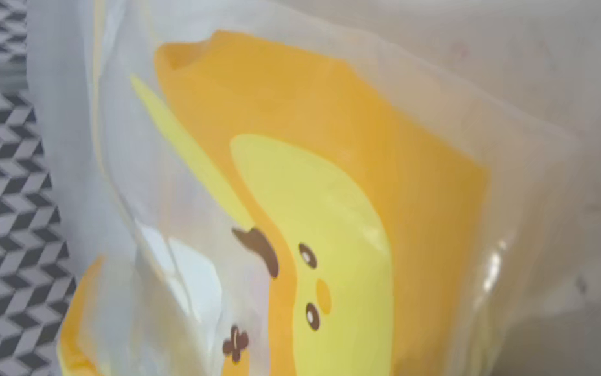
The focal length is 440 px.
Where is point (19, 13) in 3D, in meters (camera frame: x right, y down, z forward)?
(-0.362, -0.220, 0.656)

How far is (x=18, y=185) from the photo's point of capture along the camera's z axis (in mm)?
743

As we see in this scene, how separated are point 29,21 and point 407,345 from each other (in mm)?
669

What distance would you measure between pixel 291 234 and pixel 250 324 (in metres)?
0.056

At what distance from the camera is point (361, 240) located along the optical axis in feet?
0.332

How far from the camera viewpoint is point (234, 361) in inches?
7.27

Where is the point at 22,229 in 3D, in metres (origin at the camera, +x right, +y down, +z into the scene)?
(-0.384, 0.049, 0.734)

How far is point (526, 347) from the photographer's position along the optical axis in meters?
0.078

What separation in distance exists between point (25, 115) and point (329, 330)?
784 mm

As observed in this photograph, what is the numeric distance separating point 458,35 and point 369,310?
6.1 cm

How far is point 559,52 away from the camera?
5.9cm

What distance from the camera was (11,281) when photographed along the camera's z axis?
715 millimetres

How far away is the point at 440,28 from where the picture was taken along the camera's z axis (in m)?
0.077

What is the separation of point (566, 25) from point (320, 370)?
0.102 m

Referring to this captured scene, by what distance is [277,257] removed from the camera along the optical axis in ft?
0.445

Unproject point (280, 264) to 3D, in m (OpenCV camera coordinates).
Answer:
(-0.004, 0.021, 0.135)

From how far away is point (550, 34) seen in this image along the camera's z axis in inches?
2.35
